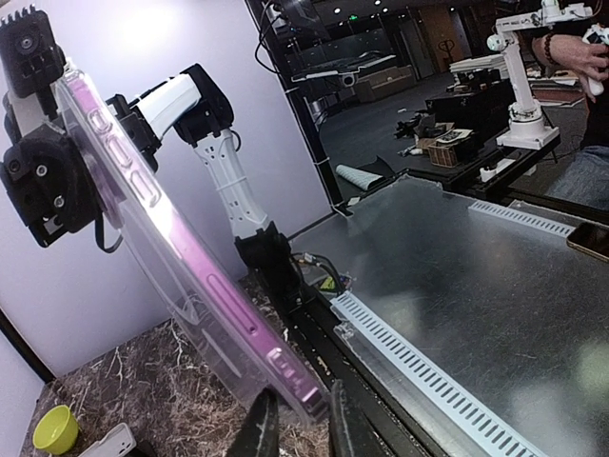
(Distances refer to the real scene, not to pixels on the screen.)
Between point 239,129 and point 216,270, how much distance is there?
2.406 feet

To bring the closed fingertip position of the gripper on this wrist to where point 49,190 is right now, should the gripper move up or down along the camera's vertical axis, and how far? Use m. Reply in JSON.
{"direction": "up", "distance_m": 0.076}

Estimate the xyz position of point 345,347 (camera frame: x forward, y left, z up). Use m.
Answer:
(0.460, -0.073, -0.174)

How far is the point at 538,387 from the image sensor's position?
0.263 meters

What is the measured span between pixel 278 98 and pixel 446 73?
5.790 m

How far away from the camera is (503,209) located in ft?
1.914

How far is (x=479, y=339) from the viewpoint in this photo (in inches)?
14.35

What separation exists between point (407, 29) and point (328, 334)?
611.4 centimetres

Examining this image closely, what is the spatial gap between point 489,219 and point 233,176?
0.502 m

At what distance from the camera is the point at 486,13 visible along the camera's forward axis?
4245 millimetres

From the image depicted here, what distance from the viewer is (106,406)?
1.688ft

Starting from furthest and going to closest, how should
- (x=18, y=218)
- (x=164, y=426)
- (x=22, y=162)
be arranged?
(x=18, y=218) > (x=164, y=426) > (x=22, y=162)

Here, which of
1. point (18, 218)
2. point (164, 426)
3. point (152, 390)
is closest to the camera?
point (164, 426)

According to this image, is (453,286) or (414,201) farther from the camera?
(414,201)

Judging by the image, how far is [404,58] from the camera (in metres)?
5.102

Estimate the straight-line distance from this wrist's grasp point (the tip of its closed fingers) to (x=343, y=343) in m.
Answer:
0.400

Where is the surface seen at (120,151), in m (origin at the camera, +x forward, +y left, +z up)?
(0.086, 0.053, 0.023)

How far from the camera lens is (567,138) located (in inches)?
90.74

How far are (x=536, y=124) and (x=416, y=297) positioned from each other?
2.103 feet

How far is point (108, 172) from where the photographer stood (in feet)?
0.308

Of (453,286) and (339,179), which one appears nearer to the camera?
(453,286)

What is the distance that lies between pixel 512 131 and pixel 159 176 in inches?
37.60

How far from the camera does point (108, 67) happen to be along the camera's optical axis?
2.007 ft

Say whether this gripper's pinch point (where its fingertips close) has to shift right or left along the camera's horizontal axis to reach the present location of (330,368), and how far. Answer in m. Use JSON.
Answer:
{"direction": "right", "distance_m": 0.046}

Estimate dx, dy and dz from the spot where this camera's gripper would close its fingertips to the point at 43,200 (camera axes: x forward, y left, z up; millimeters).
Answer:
(67, 159, 72)

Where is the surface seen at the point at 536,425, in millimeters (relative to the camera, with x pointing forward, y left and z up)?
(230, -246, -201)

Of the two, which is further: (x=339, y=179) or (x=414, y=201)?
(x=339, y=179)
